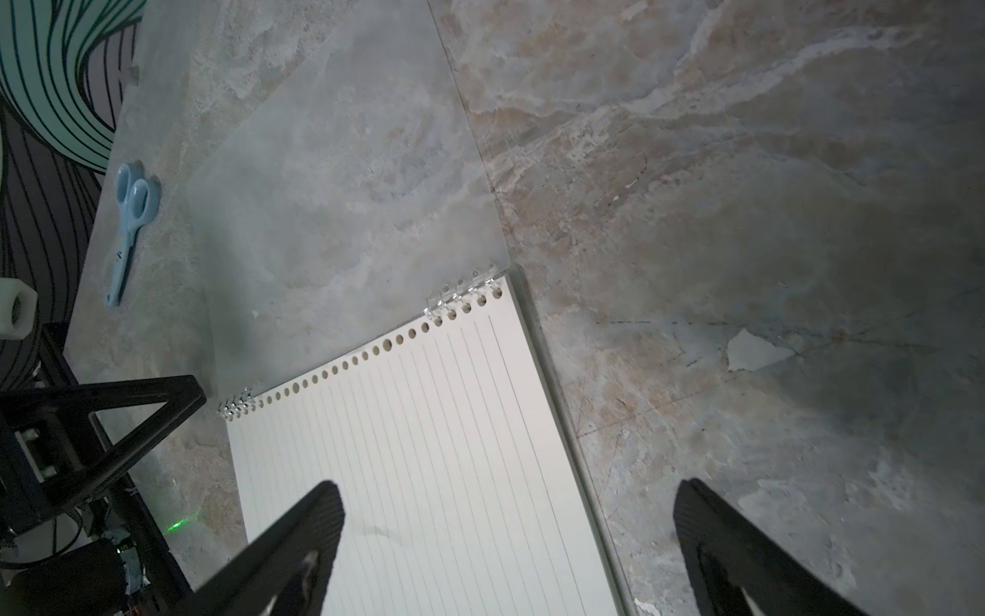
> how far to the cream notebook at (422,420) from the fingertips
I'd put it at 111 millimetres.
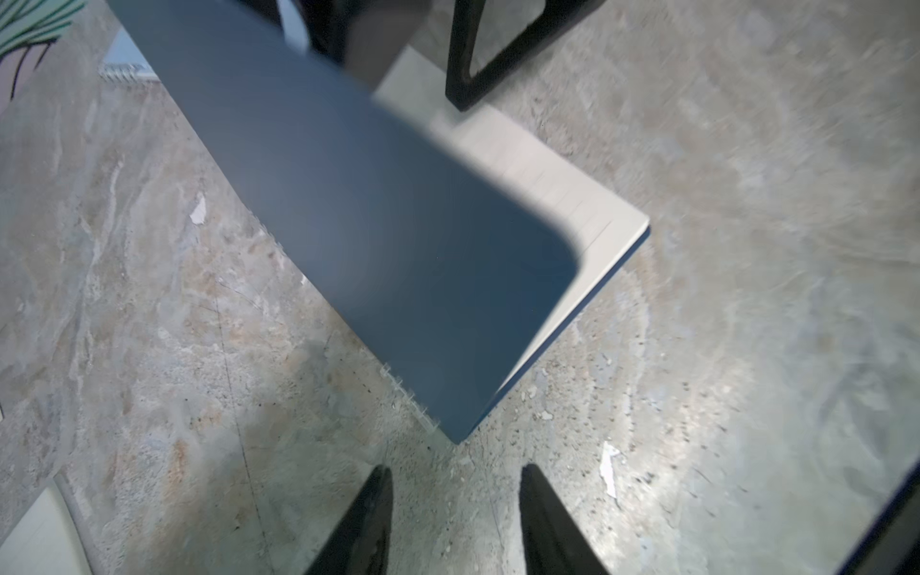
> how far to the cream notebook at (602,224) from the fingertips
I'd put it at 141 millimetres.
